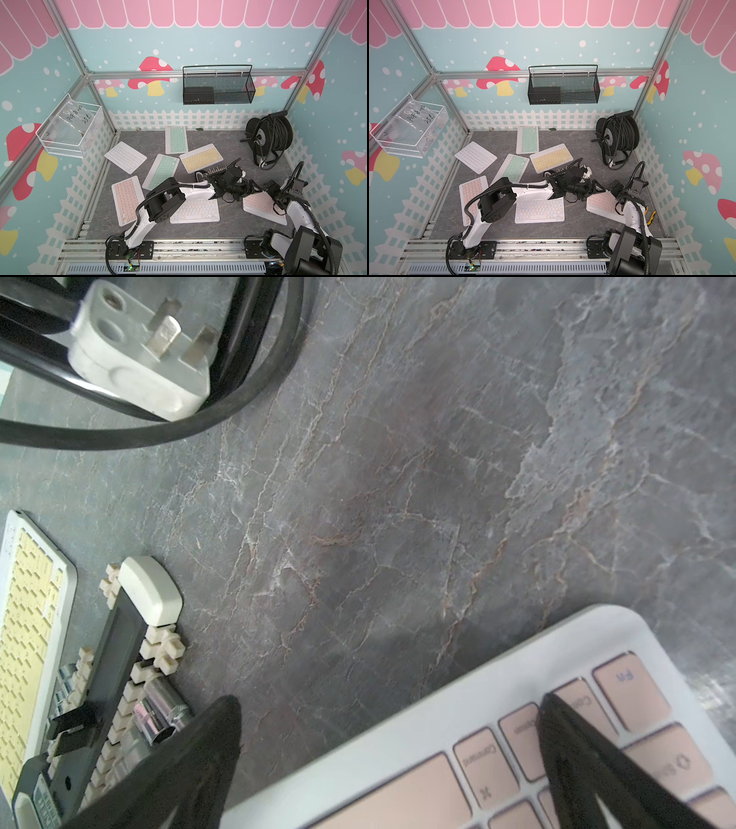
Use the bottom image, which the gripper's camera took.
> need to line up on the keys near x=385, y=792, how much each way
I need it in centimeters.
Left by 0.2 cm / down by 2.6 cm
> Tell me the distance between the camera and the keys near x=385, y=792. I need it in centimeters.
10.2 cm
